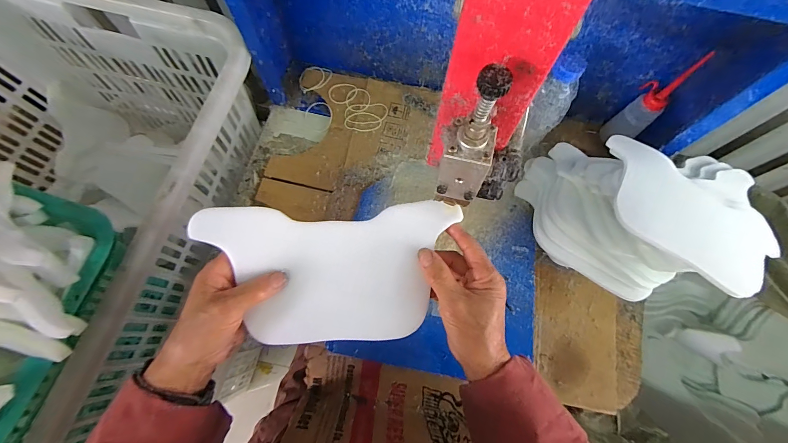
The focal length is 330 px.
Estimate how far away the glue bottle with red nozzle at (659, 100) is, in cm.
53.2
